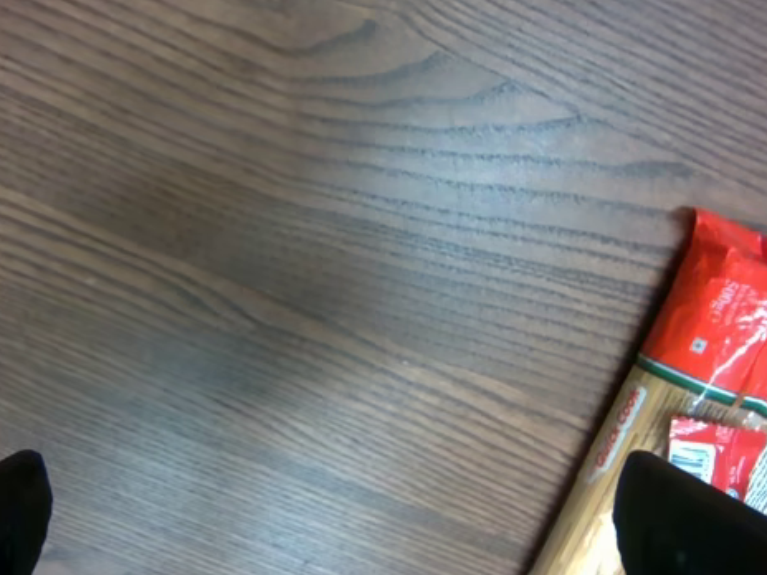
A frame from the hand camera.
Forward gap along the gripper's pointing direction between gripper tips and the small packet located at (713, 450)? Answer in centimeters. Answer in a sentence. The approach-axis offset between the TCP and the small packet located at (713, 450) is 9.3 centimeters.
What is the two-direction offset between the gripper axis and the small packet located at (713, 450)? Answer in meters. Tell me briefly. Move 0.157 meters to the right and 0.079 meters down.
